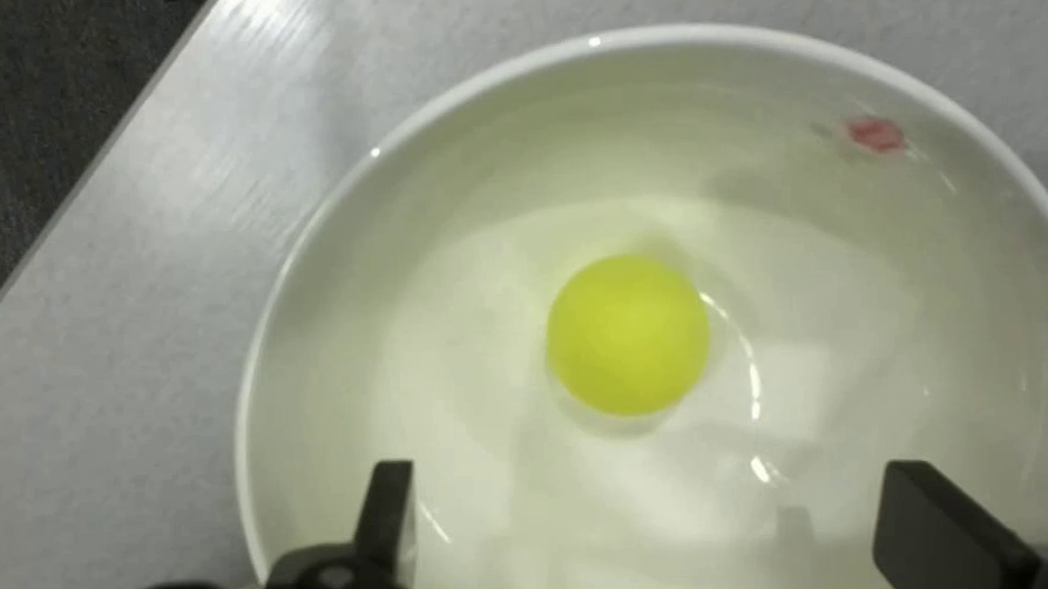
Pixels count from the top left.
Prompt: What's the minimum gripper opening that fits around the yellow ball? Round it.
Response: 4 cm

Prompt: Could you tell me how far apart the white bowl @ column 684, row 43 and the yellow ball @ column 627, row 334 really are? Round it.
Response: 7 cm

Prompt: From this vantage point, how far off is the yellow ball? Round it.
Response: 20 cm

